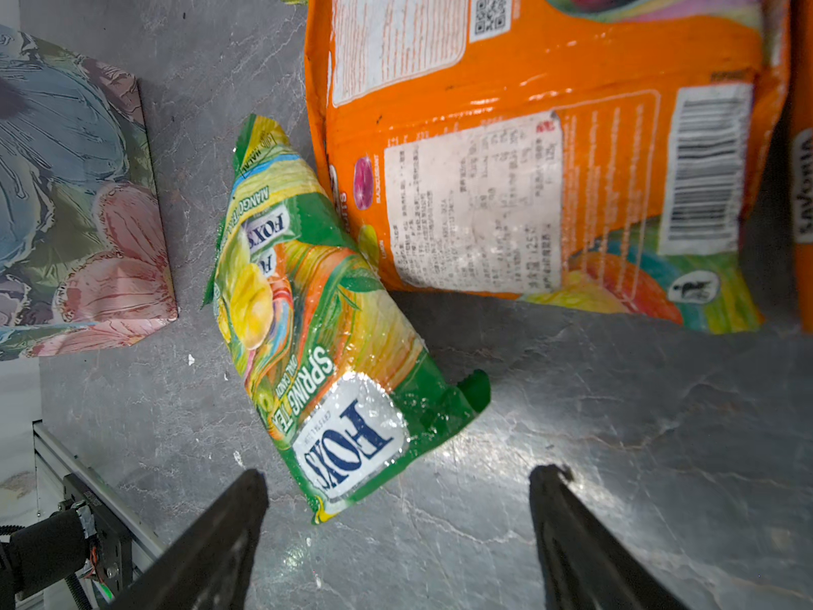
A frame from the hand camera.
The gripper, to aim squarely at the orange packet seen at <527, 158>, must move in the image up.
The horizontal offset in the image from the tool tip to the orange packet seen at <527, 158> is 38 mm right.
